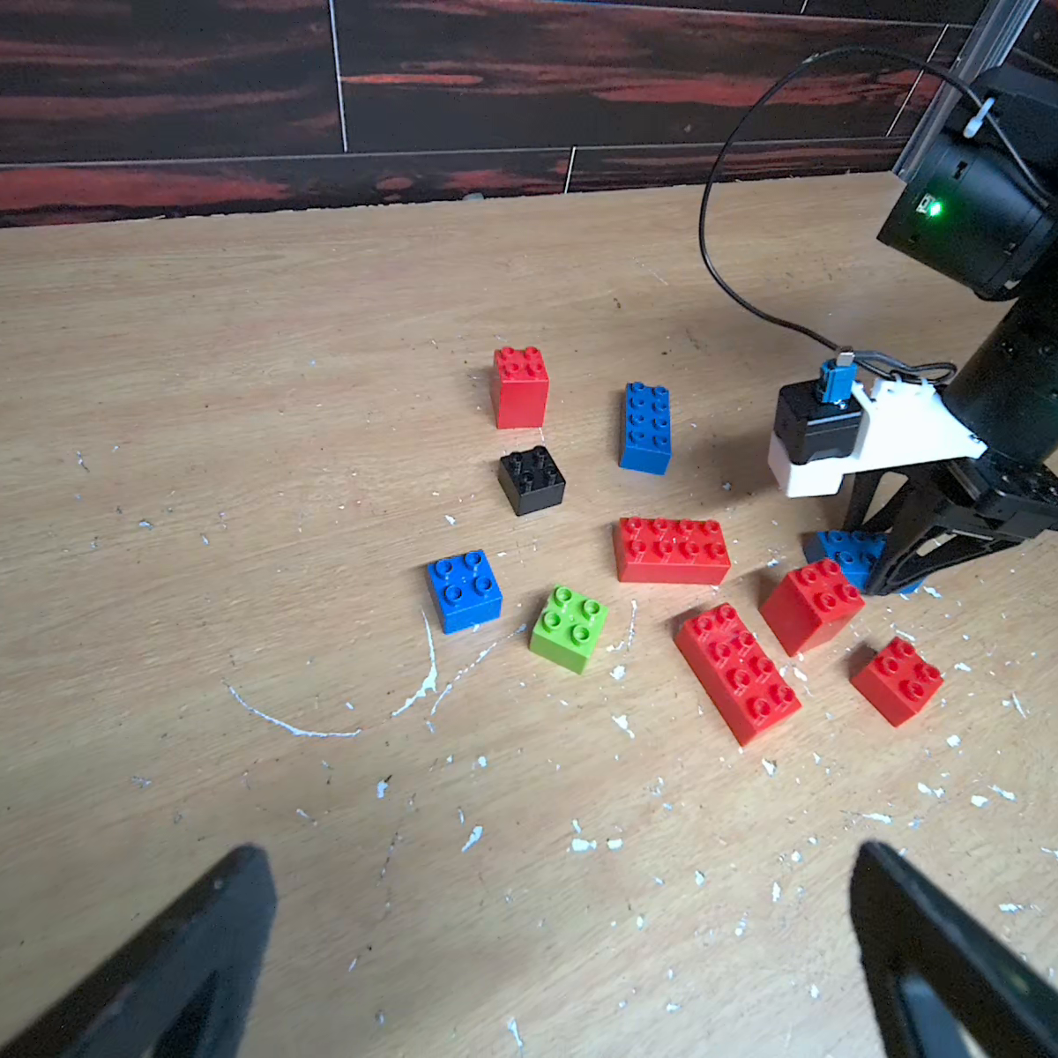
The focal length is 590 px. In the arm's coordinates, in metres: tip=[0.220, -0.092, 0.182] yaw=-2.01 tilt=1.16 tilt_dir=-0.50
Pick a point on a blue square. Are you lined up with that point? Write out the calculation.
Blue square: at (465, 585)
Going straight down, the gripper lands at: (476, 975)
Offset right in the picture ≈ -0.018 m
Offset up in the picture ≈ 0.156 m
Picture right, in the arm's axes = (cos(yaw), sin(yaw)) = (cos(-2.01), sin(-2.01)) = (-0.425, -0.905)
Picture up, in the arm's axes = (-sin(yaw), cos(yaw)) = (0.905, -0.425)
Move = offset right × picture right + offset up × picture up = -0.018 × (-0.425, -0.905) + 0.156 × (0.905, -0.425) = (0.149, -0.050) m
New position = tip + move = (0.220, -0.092) + (0.149, -0.050) = (0.369, -0.142) m
Distance to move = √(0.149² + (-0.050)²) = 0.157 m
Lined up (within 0.02 m)? 0.157 ≥ 0.02, so no
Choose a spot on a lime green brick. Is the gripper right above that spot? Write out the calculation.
Lime green brick: at (570, 622)
Going straight down, the gripper lands at: (476, 975)
Offset right in the picture ≈ 0.038 m
Offset up in the picture ≈ 0.140 m
Picture right, in the arm's axes = (cos(yaw), sin(yaw)) = (cos(-2.01), sin(-2.01)) = (-0.425, -0.905)
Picture up, in the arm's axes = (-sin(yaw), cos(yaw)) = (0.905, -0.425)
Move = offset right × picture right + offset up × picture up = 0.038 × (-0.425, -0.905) + 0.140 × (0.905, -0.425) = (0.111, -0.094) m
New position = tip + move = (0.220, -0.092) + (0.111, -0.094) = (0.331, -0.186) m
Distance to move = √(0.111² + (-0.094)²) = 0.145 m
Lined up (within 0.02 m)? 0.145 ≥ 0.02, so no
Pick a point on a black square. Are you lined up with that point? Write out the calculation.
Black square: at (530, 475)
Going straight down, the gripper lands at: (476, 975)
Offset right in the picture ≈ 0.014 m
Offset up in the picture ≈ 0.231 m
Picture right, in the arm's axes = (cos(yaw), sin(yaw)) = (cos(-2.01), sin(-2.01)) = (-0.425, -0.905)
Picture up, in the arm's axes = (-sin(yaw), cos(yaw)) = (0.905, -0.425)
Move = offset right × picture right + offset up × picture up = 0.014 × (-0.425, -0.905) + 0.231 × (0.905, -0.425) = (0.203, -0.111) m
New position = tip + move = (0.220, -0.092) + (0.203, -0.111) = (0.423, -0.203) m
Distance to move = √(0.203² + (-0.111)²) = 0.231 m
Lined up (within 0.02 m)? 0.231 ≥ 0.02, so no
